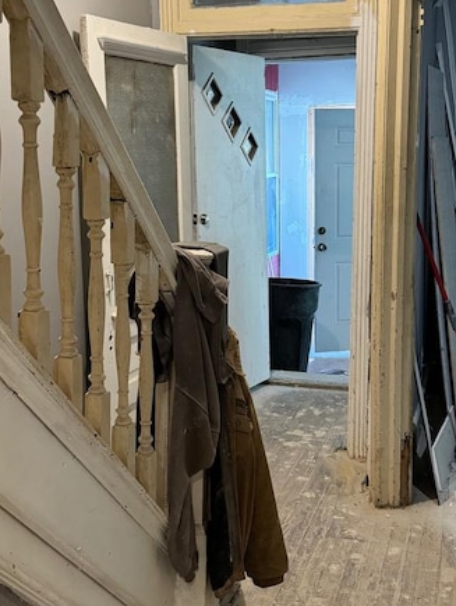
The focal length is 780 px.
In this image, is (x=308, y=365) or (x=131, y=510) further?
(x=308, y=365)

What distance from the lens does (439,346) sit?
3.85m

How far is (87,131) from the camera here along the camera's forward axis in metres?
1.60

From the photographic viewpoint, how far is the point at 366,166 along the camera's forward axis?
337 centimetres

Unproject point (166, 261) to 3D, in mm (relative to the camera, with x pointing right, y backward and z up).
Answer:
(-154, -1969, 107)

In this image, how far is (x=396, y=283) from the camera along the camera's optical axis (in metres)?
2.99

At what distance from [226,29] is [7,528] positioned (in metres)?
2.79

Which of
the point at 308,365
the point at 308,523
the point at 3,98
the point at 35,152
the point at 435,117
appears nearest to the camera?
the point at 35,152

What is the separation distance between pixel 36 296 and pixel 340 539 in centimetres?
187

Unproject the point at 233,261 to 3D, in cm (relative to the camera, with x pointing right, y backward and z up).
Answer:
(3, -421, 23)

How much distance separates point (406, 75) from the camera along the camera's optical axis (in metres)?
2.86

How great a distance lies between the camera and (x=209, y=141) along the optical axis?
3974 mm

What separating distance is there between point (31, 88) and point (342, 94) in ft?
17.2

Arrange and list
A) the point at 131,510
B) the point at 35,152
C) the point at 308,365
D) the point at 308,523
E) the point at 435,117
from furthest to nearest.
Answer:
the point at 308,365 > the point at 435,117 > the point at 308,523 > the point at 131,510 > the point at 35,152

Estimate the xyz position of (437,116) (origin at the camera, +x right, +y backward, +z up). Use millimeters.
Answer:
(1043, -3814, 933)

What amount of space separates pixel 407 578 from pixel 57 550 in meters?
1.48

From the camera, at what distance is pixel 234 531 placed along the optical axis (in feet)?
7.22

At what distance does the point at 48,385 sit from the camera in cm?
150

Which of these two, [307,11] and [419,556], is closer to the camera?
[419,556]

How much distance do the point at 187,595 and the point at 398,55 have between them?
1978 millimetres

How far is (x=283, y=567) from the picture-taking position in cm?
231

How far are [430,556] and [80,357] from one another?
5.67ft

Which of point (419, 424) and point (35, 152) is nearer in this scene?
point (35, 152)
